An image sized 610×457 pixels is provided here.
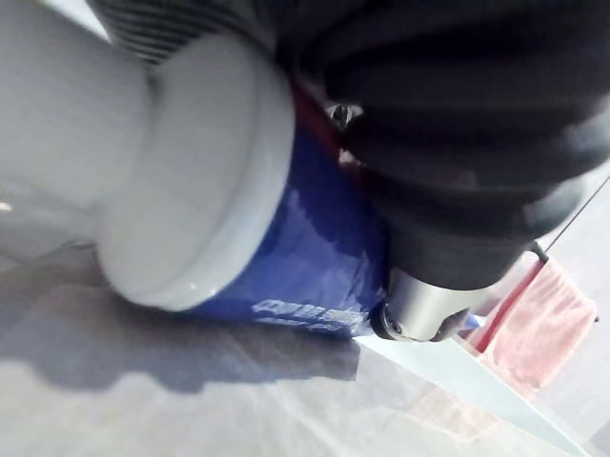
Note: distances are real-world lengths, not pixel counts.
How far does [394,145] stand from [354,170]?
0.057ft

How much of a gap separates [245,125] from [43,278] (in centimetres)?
5.0

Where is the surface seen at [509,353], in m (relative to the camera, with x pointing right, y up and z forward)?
(0.492, -0.293, 0.715)

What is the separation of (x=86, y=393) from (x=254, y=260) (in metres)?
0.030

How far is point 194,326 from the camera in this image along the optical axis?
6.4 centimetres

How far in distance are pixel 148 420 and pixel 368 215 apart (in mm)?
59

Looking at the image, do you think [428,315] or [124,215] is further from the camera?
[428,315]

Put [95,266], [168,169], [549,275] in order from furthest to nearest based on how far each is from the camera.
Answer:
1. [549,275]
2. [95,266]
3. [168,169]

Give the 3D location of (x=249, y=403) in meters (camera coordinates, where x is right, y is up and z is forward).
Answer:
(-0.013, -0.034, 0.058)

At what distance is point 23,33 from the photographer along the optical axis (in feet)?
0.100

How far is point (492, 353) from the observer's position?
65.7 cm

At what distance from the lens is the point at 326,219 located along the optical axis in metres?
0.061

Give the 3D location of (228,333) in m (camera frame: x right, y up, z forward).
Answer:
(-0.020, -0.023, 0.066)

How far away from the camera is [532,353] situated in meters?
0.740

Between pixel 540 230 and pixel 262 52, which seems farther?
pixel 540 230

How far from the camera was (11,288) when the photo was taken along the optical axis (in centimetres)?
4.9

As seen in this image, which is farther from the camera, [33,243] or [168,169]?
[33,243]

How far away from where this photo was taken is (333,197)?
0.061 m

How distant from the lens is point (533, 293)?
663 millimetres

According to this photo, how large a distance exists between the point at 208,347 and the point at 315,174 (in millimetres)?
42

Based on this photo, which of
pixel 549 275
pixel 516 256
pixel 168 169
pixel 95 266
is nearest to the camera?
pixel 168 169

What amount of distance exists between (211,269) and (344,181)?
0.035m

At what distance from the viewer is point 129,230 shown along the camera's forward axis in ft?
0.144
